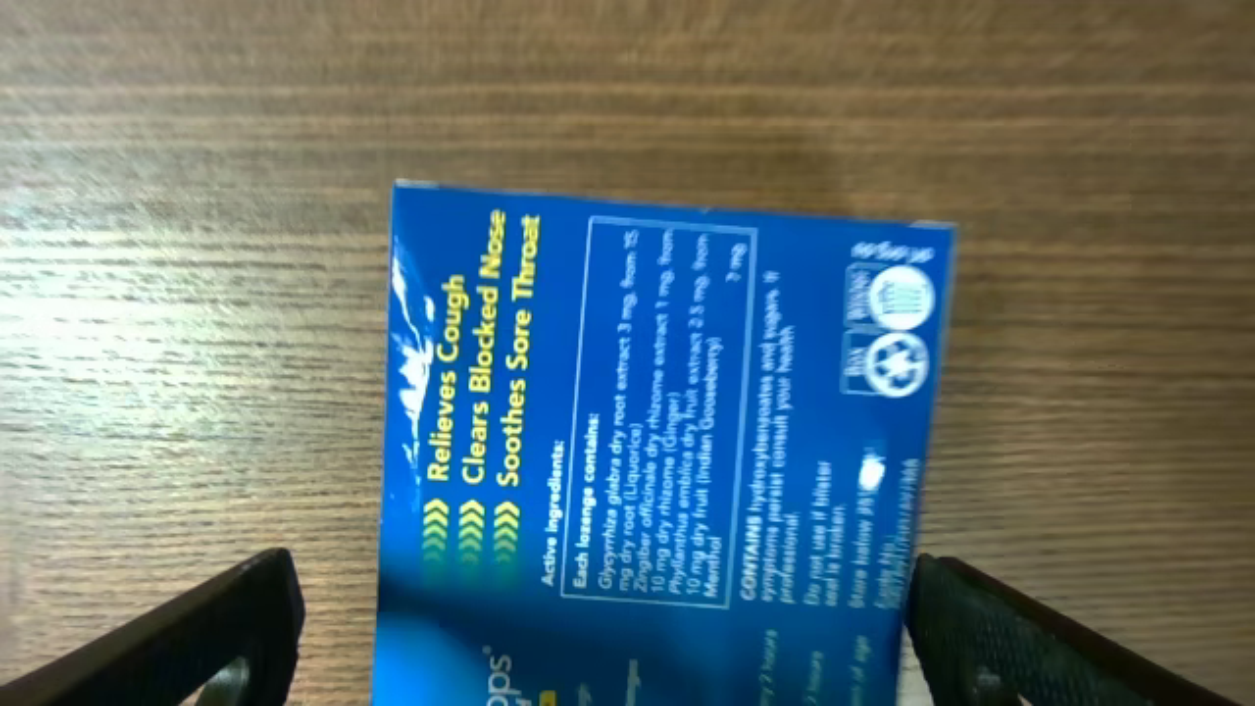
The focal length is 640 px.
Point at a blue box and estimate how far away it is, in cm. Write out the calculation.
Pixel: (663, 363)
Opposite edges: (385, 443), (922, 465)
Size in pixels = √((922 - 385)² + (465 - 443)²) = 537 px
Real size ≈ 7.7 cm
Depth = focal length · real size / size in pixels = 640 · 7.7 / 537 = 9.2 cm
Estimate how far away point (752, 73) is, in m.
0.12
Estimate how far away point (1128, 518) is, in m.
0.12
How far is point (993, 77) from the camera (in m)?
0.12
